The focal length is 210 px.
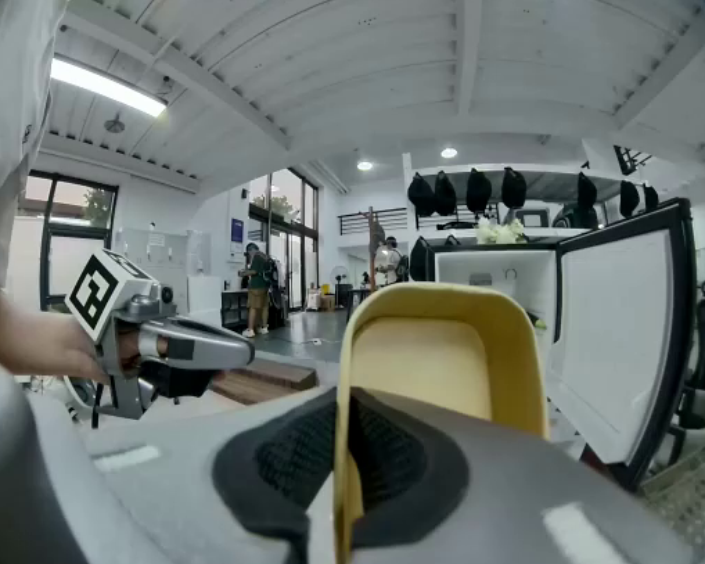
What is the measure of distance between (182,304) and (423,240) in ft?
9.75

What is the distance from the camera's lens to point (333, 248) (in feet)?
22.55

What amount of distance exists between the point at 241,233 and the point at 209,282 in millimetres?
1425

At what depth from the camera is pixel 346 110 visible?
1.82 meters

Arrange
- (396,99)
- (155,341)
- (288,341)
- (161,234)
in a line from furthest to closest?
1. (288,341)
2. (161,234)
3. (396,99)
4. (155,341)

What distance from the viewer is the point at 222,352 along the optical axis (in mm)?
168

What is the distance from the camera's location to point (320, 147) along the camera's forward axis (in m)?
2.16

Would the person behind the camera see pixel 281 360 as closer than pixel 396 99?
No

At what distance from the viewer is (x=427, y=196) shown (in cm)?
114.7

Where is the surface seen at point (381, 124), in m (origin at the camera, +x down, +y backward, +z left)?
(-1.658, -1.884, -0.311)

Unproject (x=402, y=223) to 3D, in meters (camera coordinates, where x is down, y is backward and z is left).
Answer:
(-1.792, -6.224, -1.537)

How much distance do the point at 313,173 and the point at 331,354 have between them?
555.4 cm

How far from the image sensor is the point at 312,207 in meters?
6.63

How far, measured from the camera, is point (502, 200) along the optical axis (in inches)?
44.88

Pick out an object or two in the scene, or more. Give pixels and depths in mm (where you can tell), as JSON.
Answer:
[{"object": "fridge", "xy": [506, 279], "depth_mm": 708}, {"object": "container", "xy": [446, 354]}]

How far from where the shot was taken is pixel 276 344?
2.89 meters

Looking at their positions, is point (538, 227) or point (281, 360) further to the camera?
point (281, 360)

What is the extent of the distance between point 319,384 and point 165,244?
8.657ft
